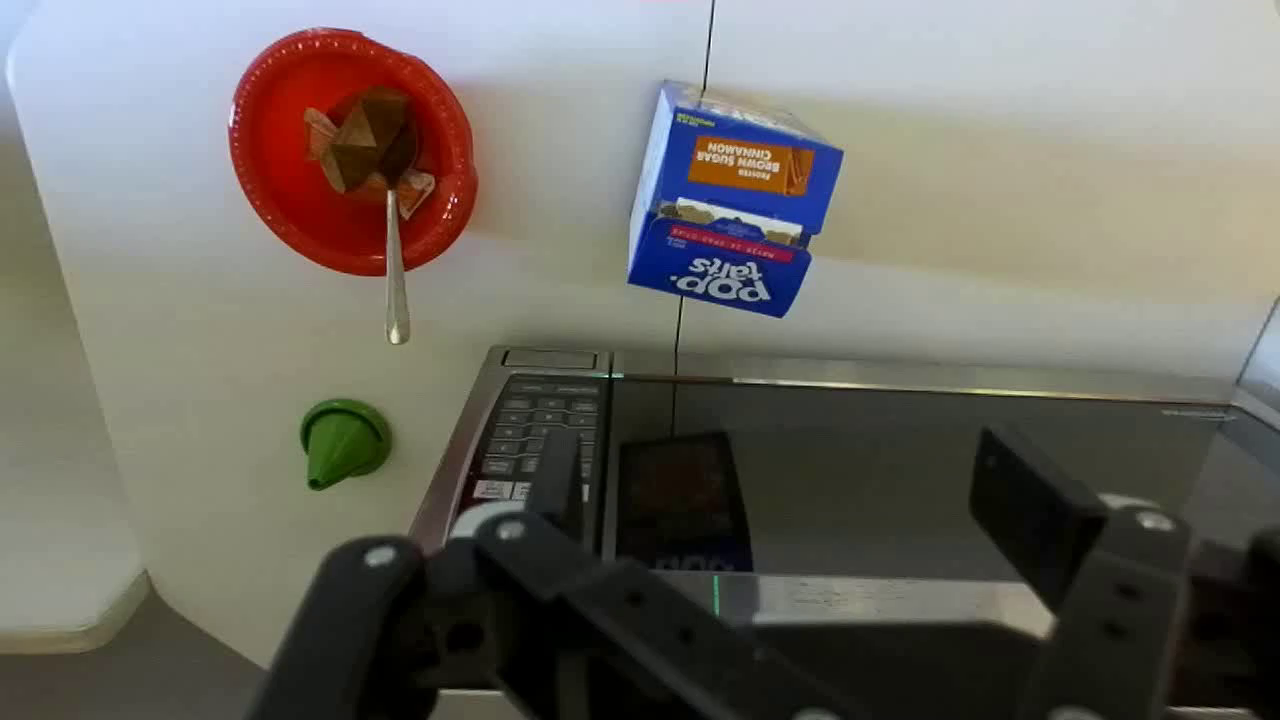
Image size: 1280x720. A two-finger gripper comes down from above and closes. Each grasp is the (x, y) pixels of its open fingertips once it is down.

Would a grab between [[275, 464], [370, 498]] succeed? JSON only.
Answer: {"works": false, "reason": "slips"}

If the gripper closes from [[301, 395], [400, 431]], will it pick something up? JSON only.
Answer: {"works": false, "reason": "misses"}

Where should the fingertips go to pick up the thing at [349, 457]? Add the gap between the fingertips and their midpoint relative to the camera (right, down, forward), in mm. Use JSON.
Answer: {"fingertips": [[283, 440], [379, 476]], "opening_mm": 75, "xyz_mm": [-240, 73, 564]}

